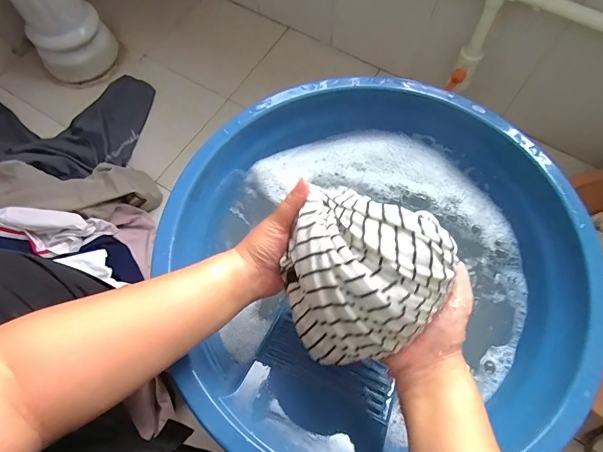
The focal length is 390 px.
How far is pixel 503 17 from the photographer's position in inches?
29.74

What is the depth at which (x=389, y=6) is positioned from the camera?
0.913 m

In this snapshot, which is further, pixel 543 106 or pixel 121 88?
pixel 121 88

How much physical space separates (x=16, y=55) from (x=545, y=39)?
1.305m

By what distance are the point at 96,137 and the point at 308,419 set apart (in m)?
0.863

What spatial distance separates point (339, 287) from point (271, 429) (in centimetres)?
17.6

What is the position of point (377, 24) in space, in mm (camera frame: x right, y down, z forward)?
(190, -504, 963)

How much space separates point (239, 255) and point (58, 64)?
1.010 metres

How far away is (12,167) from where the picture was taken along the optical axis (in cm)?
85.2

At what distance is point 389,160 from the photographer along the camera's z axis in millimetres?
553

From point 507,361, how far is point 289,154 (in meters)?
0.384

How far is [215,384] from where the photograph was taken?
0.390 meters

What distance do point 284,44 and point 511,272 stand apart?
929 millimetres

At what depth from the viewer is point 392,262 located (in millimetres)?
287

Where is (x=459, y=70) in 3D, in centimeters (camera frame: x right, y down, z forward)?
(35.0, -34.6, 85.7)

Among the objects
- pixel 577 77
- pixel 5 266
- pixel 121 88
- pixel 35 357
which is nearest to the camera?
pixel 35 357

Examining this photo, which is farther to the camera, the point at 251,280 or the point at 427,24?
the point at 427,24

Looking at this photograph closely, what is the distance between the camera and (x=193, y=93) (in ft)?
3.989

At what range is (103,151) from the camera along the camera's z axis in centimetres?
93.5

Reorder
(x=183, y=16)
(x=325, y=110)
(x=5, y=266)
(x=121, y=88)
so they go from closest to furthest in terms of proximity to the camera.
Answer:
1. (x=5, y=266)
2. (x=325, y=110)
3. (x=121, y=88)
4. (x=183, y=16)

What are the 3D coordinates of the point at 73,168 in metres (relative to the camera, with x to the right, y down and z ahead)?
(-0.543, -0.136, 0.920)

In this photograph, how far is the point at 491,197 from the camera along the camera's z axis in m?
0.531

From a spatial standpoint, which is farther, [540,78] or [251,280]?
[540,78]
